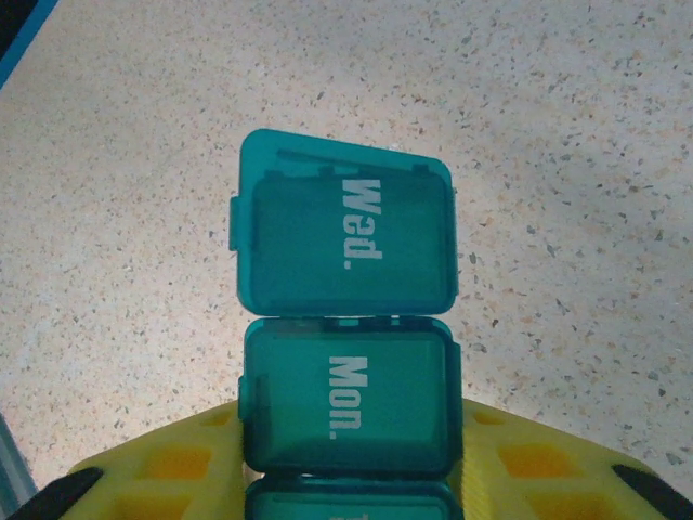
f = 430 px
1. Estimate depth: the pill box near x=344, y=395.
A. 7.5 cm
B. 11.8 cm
A.
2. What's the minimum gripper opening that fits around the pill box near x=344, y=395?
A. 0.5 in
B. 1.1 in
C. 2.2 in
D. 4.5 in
B.
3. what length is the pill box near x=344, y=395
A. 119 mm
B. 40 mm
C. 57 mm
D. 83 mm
B.
